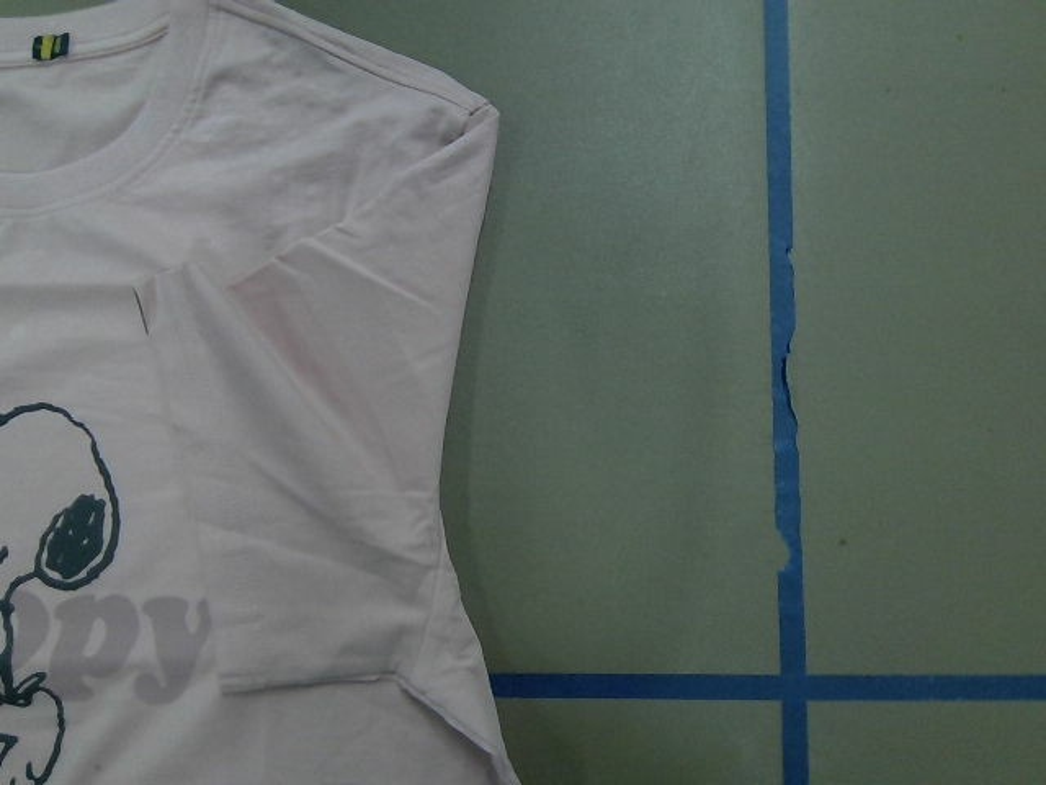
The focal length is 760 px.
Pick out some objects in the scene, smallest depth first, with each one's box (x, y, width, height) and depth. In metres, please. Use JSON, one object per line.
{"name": "blue tape", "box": [807, 675, 239, 27], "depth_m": 0.297}
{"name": "blue tape", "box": [763, 0, 46, 785], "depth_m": 0.300}
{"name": "blue tape", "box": [490, 674, 293, 28], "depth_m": 0.304}
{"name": "white t-shirt", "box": [0, 0, 518, 785], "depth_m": 0.326}

